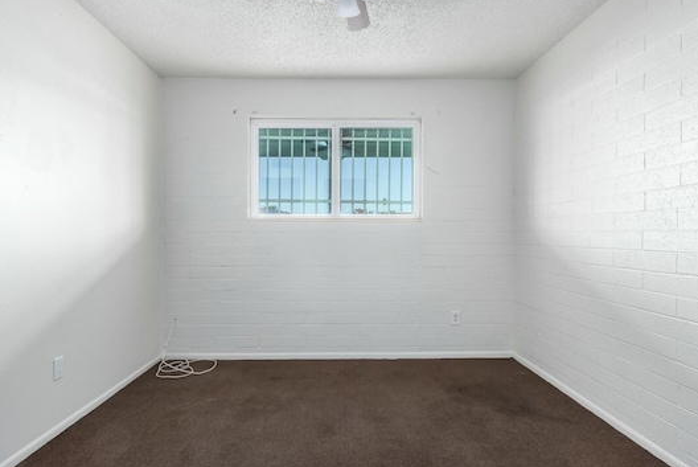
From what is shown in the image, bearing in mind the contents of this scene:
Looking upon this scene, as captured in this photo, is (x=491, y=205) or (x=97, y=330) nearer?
(x=97, y=330)

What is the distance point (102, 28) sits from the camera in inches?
109

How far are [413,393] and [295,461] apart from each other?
3.80 feet

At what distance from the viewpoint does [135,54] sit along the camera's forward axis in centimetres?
324

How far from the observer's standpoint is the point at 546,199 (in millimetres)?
3318

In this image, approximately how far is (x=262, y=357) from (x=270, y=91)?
2.38m

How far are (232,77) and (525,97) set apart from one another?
8.41 ft

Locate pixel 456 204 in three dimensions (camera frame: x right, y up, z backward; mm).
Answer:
(968, 263, -3859)

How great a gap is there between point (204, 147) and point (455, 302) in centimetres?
265

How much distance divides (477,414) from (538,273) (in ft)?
4.38

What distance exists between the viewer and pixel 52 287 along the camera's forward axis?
88.6 inches

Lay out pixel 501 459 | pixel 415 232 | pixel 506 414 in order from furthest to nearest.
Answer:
pixel 415 232 → pixel 506 414 → pixel 501 459

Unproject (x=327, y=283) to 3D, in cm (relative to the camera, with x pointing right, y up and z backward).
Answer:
(-20, -45, -380)

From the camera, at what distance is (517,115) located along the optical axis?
3.83m

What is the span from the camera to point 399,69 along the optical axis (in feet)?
11.8

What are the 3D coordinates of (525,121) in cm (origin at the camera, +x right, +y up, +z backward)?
(151, 96, -368)

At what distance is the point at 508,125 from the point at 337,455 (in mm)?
3129

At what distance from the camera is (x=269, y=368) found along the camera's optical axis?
351cm

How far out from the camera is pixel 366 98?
3.84 metres

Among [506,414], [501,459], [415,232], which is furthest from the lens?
[415,232]

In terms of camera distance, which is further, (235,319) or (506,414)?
(235,319)

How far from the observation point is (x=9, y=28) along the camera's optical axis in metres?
1.97

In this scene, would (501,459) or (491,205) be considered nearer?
(501,459)
